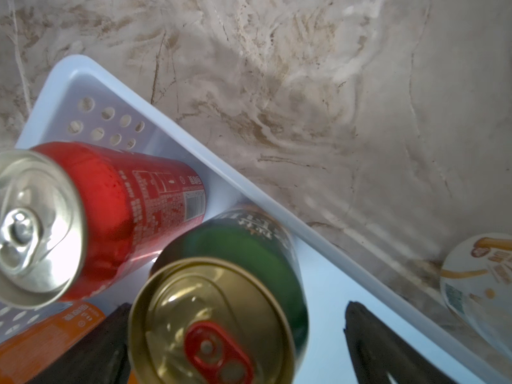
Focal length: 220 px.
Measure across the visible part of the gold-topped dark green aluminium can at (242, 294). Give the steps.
Actual size ≈ 5.5 cm
Opposite edges: (138, 294), (303, 294)
Apparent size = 303 - 138 = 165 px
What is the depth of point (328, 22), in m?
0.164
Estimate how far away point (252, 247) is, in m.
0.075
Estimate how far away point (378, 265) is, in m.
0.164
